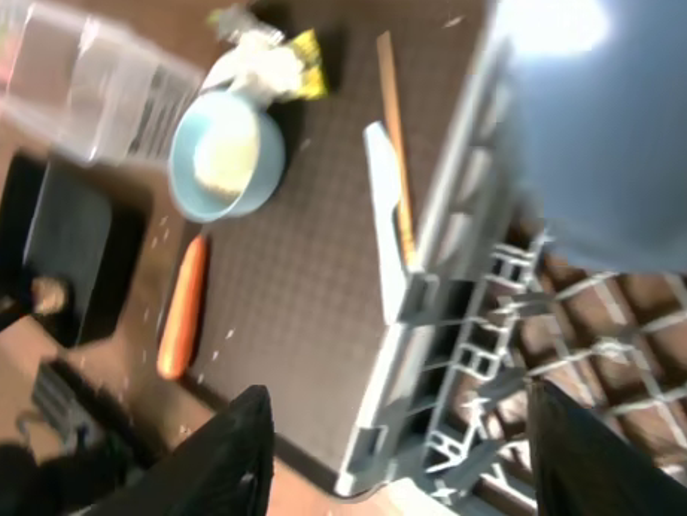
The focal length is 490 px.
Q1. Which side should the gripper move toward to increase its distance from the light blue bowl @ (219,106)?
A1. Right

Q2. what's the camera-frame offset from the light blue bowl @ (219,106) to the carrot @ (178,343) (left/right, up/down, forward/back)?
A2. Left by 5.3 cm, then down by 22.7 cm, then forward by 3.1 cm

